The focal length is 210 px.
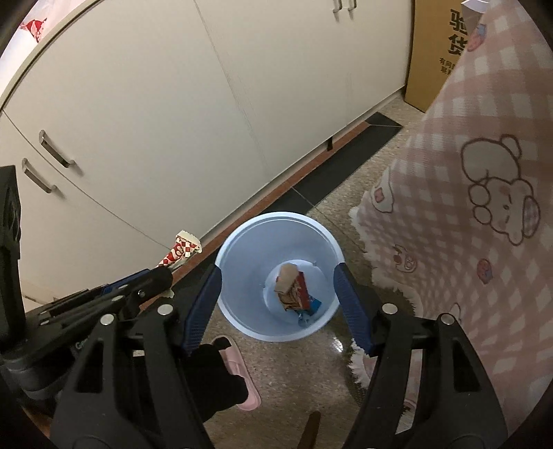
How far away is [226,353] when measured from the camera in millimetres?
507

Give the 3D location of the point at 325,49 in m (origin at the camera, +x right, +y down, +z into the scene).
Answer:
(0.127, -0.445, 0.444)

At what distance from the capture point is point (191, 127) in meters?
0.398

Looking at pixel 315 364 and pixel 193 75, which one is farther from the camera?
pixel 315 364

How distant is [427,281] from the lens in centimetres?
24.6

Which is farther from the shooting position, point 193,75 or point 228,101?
point 228,101

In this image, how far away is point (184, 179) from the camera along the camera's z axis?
47.7cm

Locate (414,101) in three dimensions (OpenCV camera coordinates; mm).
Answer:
(707, -582, 825)

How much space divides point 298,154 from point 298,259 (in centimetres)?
34.6

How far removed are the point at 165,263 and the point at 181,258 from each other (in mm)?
15

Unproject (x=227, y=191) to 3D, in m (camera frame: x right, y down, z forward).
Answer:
(-0.147, -0.064, 0.603)

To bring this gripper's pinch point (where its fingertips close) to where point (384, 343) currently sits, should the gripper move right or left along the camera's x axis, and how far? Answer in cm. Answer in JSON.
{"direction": "right", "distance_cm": 3.6}

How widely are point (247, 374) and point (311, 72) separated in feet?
2.867

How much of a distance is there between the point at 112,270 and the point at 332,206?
74.1cm

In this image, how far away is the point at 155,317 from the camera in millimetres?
66

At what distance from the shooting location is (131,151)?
33.6cm

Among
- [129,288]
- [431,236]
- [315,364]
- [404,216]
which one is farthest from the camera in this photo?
[315,364]

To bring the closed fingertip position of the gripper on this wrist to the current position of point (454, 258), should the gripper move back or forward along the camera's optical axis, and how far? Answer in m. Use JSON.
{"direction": "forward", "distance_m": 0.035}

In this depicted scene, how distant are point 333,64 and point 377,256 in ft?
1.764

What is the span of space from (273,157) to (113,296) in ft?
1.950

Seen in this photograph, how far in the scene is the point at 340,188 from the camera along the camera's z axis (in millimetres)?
729

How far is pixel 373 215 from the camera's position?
0.262 meters

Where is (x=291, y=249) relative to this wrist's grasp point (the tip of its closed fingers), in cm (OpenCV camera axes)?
(3.3, 5.9, 43.7)

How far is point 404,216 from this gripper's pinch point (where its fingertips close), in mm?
159

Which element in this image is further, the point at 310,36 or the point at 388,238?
the point at 310,36

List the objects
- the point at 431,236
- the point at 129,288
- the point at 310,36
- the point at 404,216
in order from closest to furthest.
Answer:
the point at 129,288
the point at 431,236
the point at 404,216
the point at 310,36

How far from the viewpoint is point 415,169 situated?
15.2 centimetres
